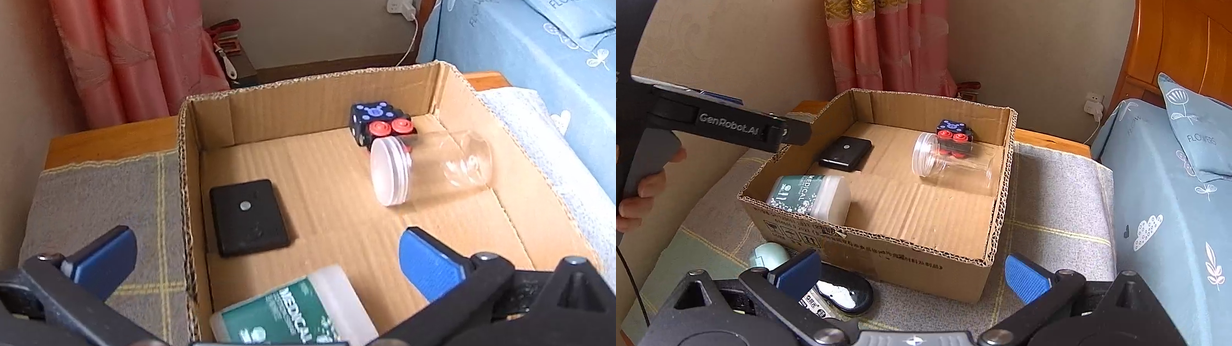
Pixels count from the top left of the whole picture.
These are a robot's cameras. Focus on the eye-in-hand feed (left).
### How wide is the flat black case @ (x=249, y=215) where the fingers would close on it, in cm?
5.3

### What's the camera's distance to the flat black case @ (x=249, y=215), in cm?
30.6

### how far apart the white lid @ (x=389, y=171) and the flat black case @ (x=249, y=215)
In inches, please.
4.4

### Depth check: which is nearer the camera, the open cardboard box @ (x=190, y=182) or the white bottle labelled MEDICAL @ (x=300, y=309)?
white bottle labelled MEDICAL

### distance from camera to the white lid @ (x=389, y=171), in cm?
30.0

